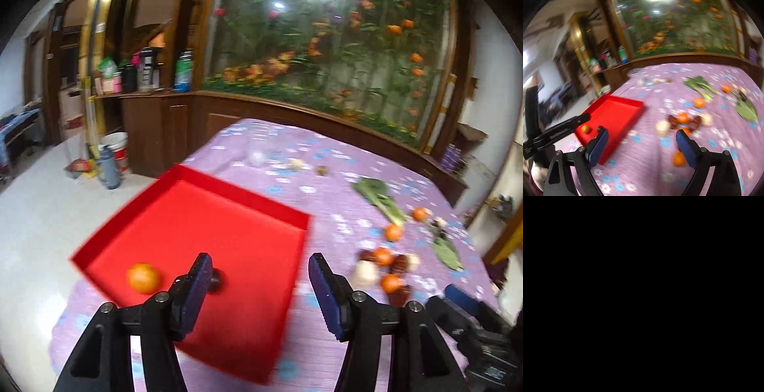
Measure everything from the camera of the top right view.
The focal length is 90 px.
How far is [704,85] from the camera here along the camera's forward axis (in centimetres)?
31.8

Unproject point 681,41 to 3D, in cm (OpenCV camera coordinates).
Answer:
(55.5, -87.5, 100.1)

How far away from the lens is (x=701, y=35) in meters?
0.801

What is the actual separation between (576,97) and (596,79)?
86.47 inches

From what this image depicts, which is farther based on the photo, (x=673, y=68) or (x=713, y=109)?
(x=673, y=68)

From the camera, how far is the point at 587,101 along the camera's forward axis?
2.524 m

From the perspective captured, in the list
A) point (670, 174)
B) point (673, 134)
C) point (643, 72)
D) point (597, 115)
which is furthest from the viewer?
point (643, 72)

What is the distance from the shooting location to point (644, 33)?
110.5 centimetres

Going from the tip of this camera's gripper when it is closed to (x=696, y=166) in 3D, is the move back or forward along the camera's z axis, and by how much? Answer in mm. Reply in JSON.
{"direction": "back", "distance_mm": 76}

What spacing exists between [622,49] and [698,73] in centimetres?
131.7

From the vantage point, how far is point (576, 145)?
25.7 cm

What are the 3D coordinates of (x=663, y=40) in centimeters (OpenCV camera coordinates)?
(30.2, -91.7, 108.4)

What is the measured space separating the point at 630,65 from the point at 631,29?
643mm

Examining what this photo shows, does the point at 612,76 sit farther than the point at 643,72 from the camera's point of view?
Yes

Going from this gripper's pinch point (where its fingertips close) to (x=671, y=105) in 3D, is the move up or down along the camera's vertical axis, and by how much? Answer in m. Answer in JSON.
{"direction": "up", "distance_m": 0.031}

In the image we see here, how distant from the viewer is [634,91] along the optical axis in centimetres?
45.9

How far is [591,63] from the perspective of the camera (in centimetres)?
164.9

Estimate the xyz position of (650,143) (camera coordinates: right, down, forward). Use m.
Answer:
(0.020, 0.098, 0.215)

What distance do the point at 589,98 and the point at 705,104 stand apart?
3.040m

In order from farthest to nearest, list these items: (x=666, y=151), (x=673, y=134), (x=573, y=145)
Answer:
(x=573, y=145), (x=673, y=134), (x=666, y=151)

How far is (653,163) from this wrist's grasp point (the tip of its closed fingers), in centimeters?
10.3

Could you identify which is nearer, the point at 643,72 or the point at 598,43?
the point at 643,72

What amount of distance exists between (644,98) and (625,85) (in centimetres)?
21.7

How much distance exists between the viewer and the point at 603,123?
0.315 metres

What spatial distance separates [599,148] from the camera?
3.11 inches

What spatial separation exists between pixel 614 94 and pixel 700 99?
407 mm

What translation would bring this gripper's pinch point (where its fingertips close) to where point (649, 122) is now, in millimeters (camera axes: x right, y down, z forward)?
(20, 17, 144)
